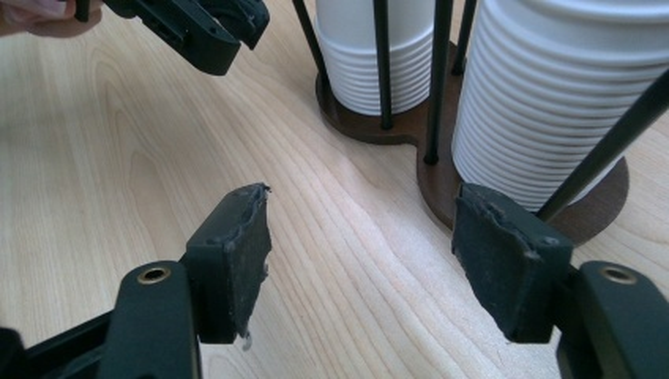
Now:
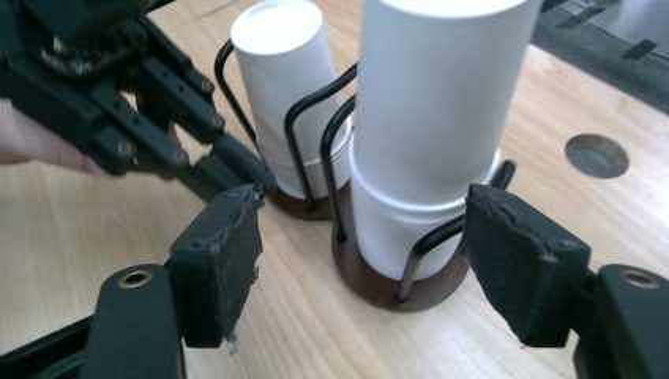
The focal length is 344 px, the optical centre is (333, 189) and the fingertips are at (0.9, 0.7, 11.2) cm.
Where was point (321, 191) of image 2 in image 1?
[405, 100]
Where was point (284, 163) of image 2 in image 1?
[359, 51]
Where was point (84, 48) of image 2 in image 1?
out of view
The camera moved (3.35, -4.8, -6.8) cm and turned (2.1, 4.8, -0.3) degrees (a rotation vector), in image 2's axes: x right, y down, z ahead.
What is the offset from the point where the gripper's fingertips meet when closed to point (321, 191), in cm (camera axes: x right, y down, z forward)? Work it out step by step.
In image 1: (405, 100)
Lens distortion: small
Corrected for the turn = (405, 100) rotated by (-2.1, -4.8, 0.3) degrees = (375, 115)
Disparity in y = 115 - 191 = -76 px
Pixels from centre = 115 - 189 = -74 px
Depth = (focal length * move down - pixels from centre * move ahead) / disparity = (344 * (-4.8) - (-74) * (-6.8)) / (-76) = (-1651.2 - 503.2) / (-76) = -2154.4 / (-76) = 28.3 cm
Right of the camera = (x - centre x) * depth / focal length = (321 - 333) * 28.3 / 344 = -1.0 cm
Down from the camera = (y - centre y) * depth / focal length = (191 - 189) * 28.3 / 344 = 0.2 cm
From the fingertips = (right, down, depth) - fingertips = (-1.0, 0.2, 28.3) - (0.9, 0.7, 11.2) = (-1.9, -0.5, 17.1) cm
Between the fingers? no
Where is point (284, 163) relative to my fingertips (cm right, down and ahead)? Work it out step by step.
In image 1: (359, 51)
Lens distortion: small
Corrected for the turn = (359, 51) rotated by (-2.1, -4.8, 0.3) degrees = (331, 66)
Disparity in y = 66 - 163 = -97 px
Pixels from centre = 66 - 189 = -123 px
Depth = (focal length * move down - pixels from centre * move ahead) / disparity = (344 * (-4.8) - (-123) * (-6.8)) / (-97) = (-1651.2 - 836.4) / (-97) = -2487.6 / (-97) = 25.6 cm
Right of the camera = (x - centre x) * depth / focal length = (284 - 333) * 25.6 / 344 = -3.6 cm
Down from the camera = (y - centre y) * depth / focal length = (163 - 189) * 25.6 / 344 = -1.9 cm
From the fingertips = (right, down, depth) - fingertips = (-3.6, -1.9, 25.6) - (0.9, 0.7, 11.2) = (-4.5, -2.6, 14.4) cm
Between the fingers? no
